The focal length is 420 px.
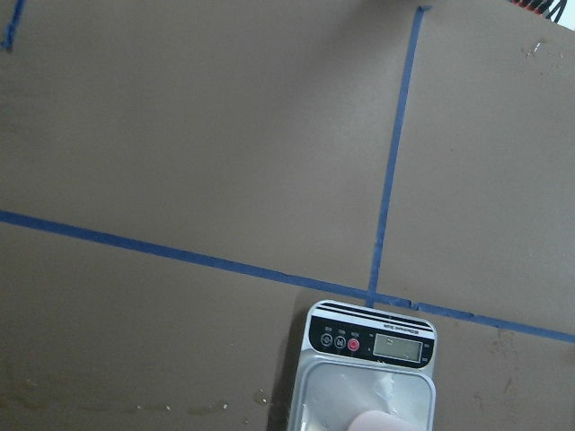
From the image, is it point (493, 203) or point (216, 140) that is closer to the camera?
point (216, 140)

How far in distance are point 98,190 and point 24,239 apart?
0.08m

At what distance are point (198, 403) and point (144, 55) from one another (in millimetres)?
357

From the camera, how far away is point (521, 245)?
51.2cm

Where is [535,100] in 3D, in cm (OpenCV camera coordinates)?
(32.0, -15.3, 54.0)

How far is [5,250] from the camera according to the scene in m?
0.39

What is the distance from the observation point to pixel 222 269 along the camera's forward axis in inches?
16.83

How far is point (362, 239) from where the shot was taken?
466mm

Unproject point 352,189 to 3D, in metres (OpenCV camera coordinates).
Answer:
(0.073, -0.032, 0.470)

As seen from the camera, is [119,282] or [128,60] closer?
[119,282]

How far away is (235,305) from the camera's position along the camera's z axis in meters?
0.43

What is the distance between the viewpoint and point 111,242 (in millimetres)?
405

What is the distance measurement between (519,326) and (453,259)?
0.12 meters

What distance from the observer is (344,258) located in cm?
45.9

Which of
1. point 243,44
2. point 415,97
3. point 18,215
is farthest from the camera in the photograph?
point 415,97

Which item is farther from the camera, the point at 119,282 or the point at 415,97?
the point at 415,97

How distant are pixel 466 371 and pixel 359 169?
0.26 metres

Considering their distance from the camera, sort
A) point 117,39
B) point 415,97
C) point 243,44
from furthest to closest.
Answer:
point 415,97, point 243,44, point 117,39

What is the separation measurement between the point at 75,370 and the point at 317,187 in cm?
29.8

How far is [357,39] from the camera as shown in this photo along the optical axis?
491 millimetres

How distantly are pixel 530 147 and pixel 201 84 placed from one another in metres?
0.41

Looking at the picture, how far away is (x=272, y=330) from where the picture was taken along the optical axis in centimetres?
43.3

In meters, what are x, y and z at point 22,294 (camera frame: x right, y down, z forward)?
(-0.245, 0.070, 0.384)
